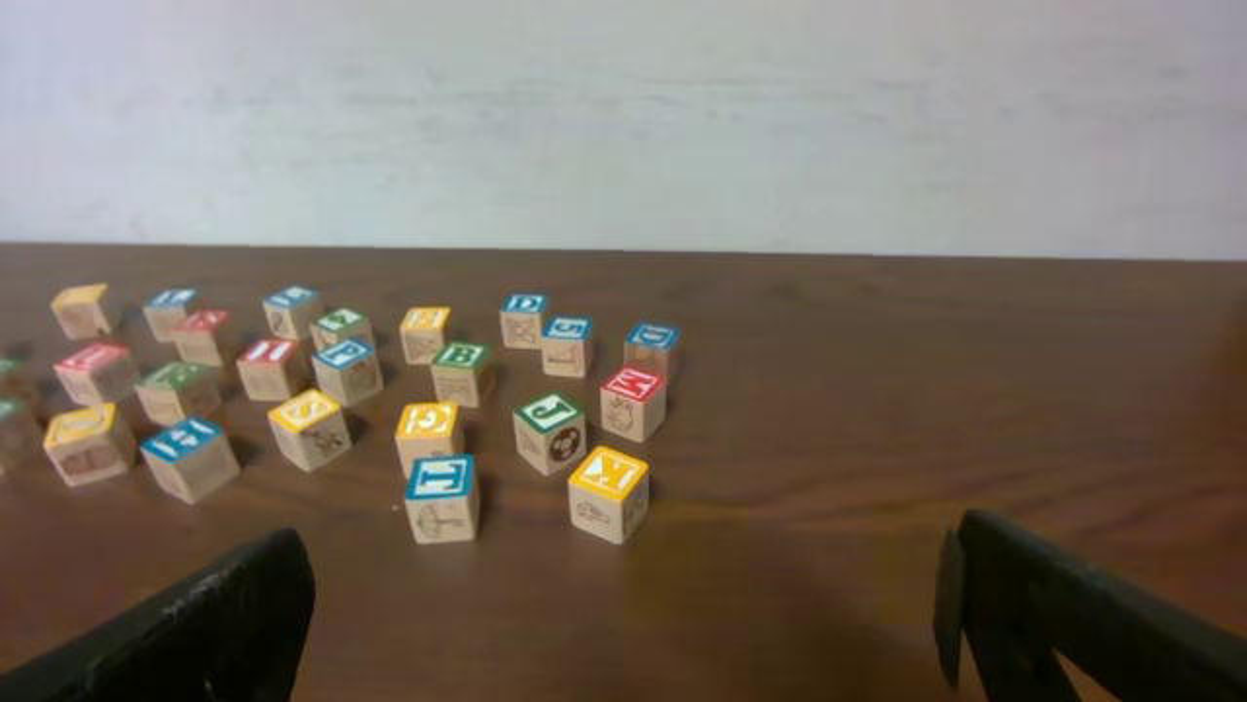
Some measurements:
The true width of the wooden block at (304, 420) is 4 centimeters.
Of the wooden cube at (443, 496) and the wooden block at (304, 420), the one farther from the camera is the wooden block.
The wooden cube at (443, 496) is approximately 3 centimeters in width.
